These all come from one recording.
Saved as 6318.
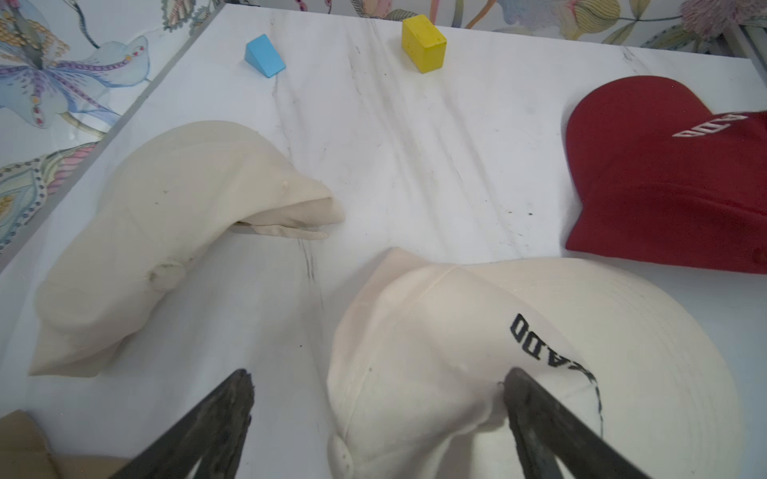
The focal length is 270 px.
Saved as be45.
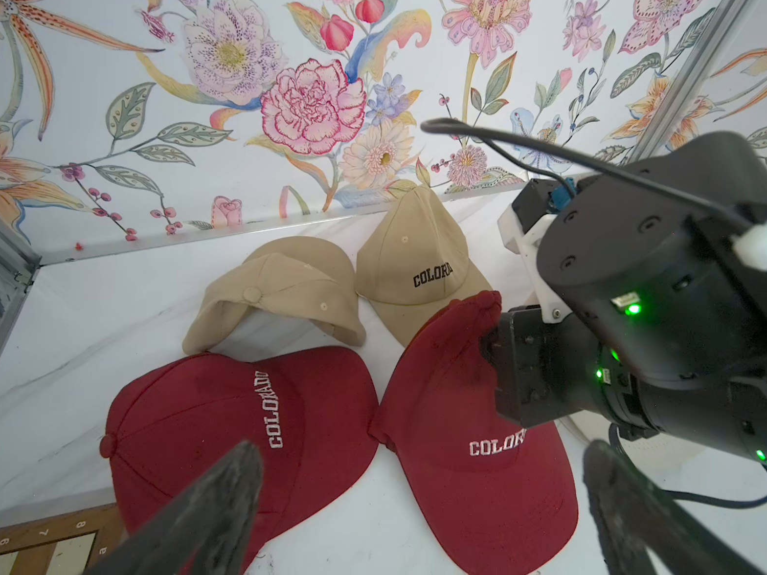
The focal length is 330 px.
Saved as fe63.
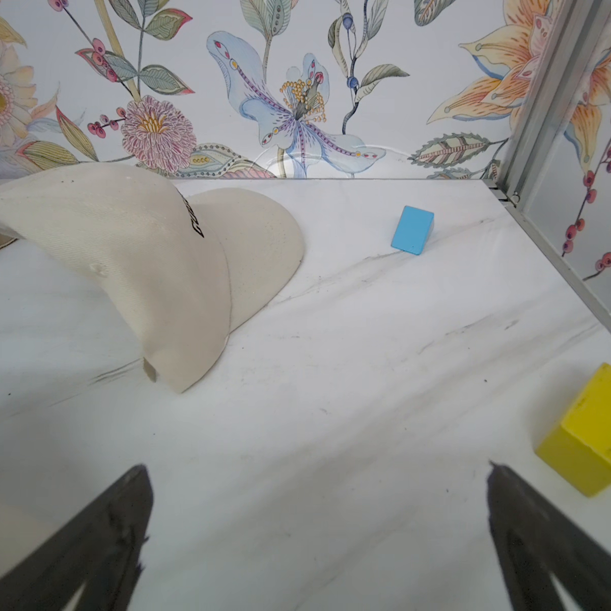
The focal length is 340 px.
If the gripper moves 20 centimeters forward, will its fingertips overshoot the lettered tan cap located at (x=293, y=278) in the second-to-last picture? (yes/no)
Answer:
No.
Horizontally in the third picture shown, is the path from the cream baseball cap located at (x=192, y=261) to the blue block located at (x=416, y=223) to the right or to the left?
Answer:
right
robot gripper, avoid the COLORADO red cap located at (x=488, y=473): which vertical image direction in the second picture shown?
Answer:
up
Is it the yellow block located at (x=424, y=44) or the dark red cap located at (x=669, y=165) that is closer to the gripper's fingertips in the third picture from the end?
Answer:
dark red cap
